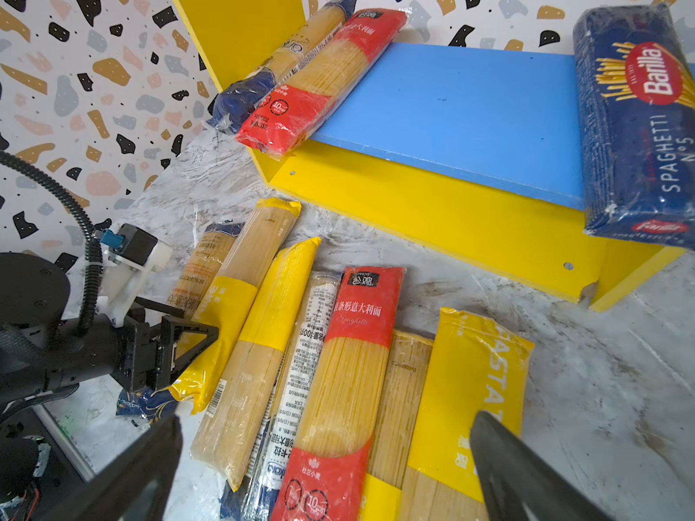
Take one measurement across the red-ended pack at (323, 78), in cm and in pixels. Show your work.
True size: about 6.4 cm
Opposite edges: (309, 63), (342, 99)
Size in the image = sqrt((342 - 309)^2 + (99 - 63)^2) = 49 px
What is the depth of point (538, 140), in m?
0.28
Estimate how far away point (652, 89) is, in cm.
22.6
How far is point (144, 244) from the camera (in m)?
0.29
